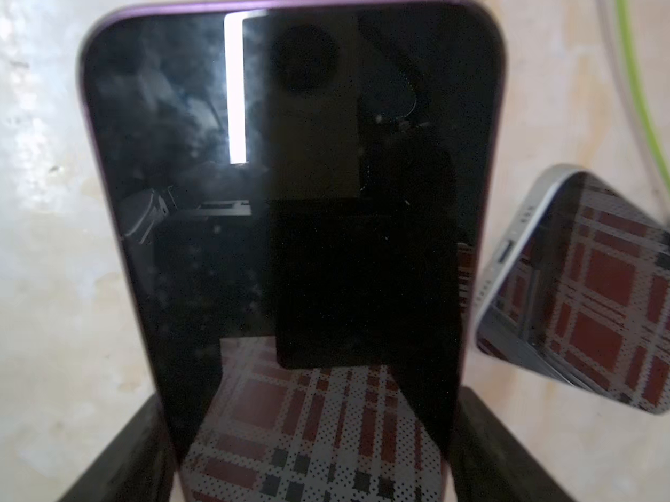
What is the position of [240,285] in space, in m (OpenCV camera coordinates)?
(-0.020, 0.007, 0.076)

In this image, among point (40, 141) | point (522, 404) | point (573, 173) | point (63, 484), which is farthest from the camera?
point (522, 404)

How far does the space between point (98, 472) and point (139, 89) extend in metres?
0.067

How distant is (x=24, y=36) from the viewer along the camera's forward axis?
0.069 meters

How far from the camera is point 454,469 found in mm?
98

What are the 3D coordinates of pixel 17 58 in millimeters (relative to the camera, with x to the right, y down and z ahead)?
(-70, -39, 70)

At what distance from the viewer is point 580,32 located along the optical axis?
118 millimetres

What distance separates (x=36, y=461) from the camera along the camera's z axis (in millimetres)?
107

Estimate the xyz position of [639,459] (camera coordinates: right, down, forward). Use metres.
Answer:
(0.185, 0.118, 0.246)

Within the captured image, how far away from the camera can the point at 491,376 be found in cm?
16.7

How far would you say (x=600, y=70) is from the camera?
0.127m

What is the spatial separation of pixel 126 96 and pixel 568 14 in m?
0.132

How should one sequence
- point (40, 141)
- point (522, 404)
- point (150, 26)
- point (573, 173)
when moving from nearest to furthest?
point (150, 26), point (40, 141), point (573, 173), point (522, 404)

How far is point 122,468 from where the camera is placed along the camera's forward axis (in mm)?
69

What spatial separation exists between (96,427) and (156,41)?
108 mm

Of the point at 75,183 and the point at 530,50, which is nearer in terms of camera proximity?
the point at 75,183

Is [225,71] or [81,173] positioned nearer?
[225,71]

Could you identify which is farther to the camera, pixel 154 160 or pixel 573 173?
pixel 573 173

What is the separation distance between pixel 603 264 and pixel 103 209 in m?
0.183

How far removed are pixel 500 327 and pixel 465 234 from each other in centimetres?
8.7

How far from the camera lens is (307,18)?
6.0 cm

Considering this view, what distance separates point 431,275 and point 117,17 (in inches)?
2.96

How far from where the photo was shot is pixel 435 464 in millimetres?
95
